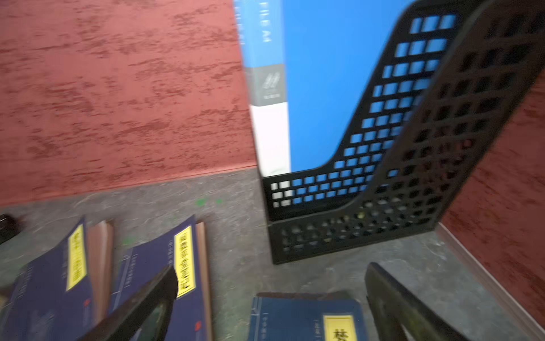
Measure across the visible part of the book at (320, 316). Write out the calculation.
True size ≈ 13.0 cm
Opposite edges: (250, 316), (362, 316)
Size in the image = 362 − 250 = 112 px
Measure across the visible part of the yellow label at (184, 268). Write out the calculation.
True size ≈ 9.0 cm
Opposite edges: (181, 231), (186, 293)
Size in the image = √((186 − 181)² + (293 − 231)²) = 62 px
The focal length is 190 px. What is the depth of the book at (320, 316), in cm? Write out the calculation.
Depth = focal length × true size ÷ size in the image = 190 × 13.0 ÷ 112 = 22.1 cm
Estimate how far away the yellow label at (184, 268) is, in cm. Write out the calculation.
Depth = focal length × true size ÷ size in the image = 190 × 9.0 ÷ 62 = 27.6 cm
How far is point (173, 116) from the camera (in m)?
0.405
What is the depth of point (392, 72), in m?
0.234
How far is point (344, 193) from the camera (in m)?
0.341
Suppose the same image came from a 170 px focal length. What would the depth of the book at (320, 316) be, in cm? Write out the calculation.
Depth = focal length × true size ÷ size in the image = 170 × 13.0 ÷ 112 = 19.7 cm
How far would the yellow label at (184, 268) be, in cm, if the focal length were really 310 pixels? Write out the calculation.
Depth = focal length × true size ÷ size in the image = 310 × 9.0 ÷ 62 = 45.0 cm
